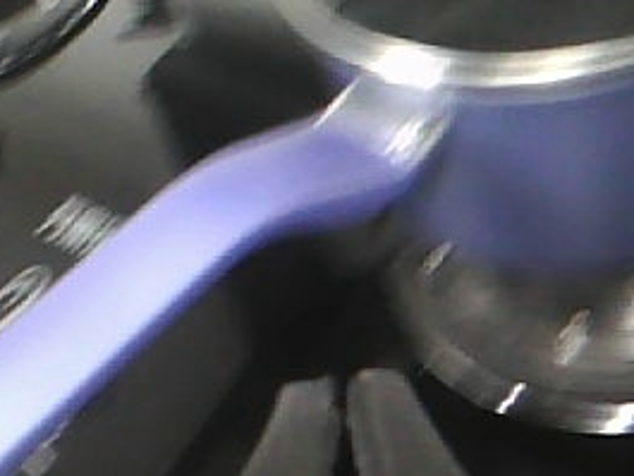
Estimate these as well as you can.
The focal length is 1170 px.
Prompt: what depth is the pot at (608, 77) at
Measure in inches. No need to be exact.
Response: 11 inches

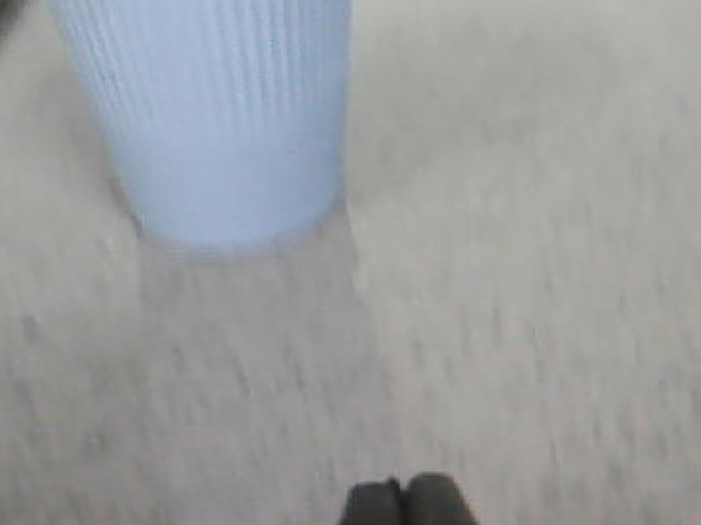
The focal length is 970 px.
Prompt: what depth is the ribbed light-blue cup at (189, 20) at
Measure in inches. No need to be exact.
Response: 8 inches

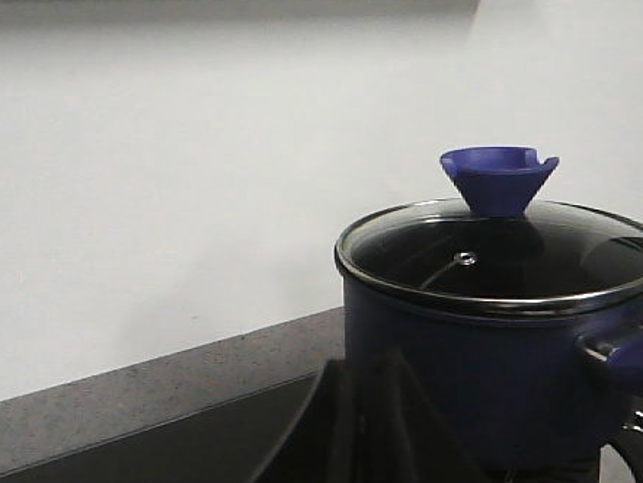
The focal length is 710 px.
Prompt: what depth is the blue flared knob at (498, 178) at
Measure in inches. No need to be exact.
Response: 14 inches

